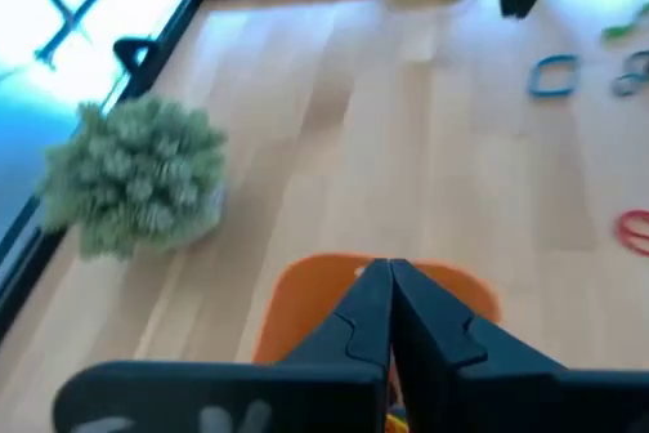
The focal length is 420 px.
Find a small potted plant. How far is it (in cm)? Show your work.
Position in the image: (134, 182)
Edges: (44, 176), (224, 176)
Size in the image = 224 - 44 = 180 px
True size ~ 13.7 cm
Distance from the camera = focal length * true size / size in the image = 420 * 13.7 / 180 = 32.0 cm
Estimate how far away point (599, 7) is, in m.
0.494
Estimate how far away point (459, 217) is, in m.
0.372
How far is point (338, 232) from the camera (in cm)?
38.7
